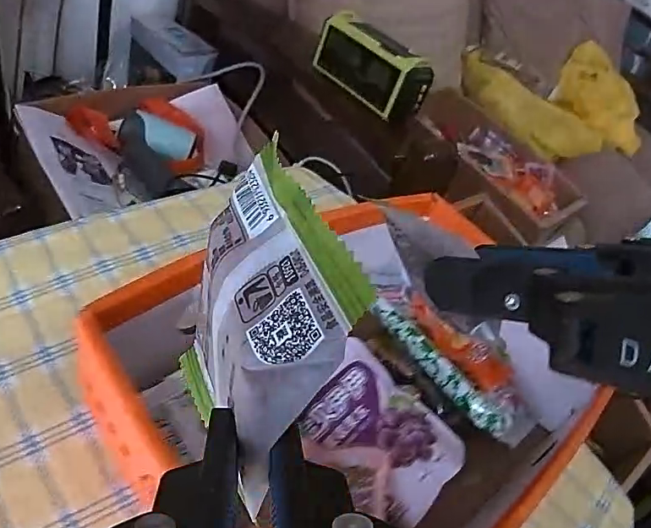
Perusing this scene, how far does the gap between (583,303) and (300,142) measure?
67.0cm

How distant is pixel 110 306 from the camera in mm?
207

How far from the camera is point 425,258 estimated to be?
184mm

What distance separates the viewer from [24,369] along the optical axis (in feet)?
0.806

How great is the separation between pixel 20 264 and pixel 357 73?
47.9 centimetres

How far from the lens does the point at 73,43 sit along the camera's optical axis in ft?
2.913

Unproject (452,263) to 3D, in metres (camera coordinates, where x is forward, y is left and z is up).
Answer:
(0.175, -0.043, 0.001)

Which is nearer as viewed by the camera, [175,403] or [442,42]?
[175,403]

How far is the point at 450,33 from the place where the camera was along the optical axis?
106.6cm

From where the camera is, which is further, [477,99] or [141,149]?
[477,99]

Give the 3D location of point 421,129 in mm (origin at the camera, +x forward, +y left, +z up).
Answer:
(645, -125, 171)

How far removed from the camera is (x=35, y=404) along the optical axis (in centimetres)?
23.5

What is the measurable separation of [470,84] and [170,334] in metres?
1.056

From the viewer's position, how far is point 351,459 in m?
0.224

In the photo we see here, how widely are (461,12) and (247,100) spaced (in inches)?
24.24

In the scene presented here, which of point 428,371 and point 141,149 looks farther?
point 141,149

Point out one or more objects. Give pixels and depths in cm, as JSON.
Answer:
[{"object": "orange box", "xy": [102, 382], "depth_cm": 18.9}]

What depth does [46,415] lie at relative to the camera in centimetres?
23.3
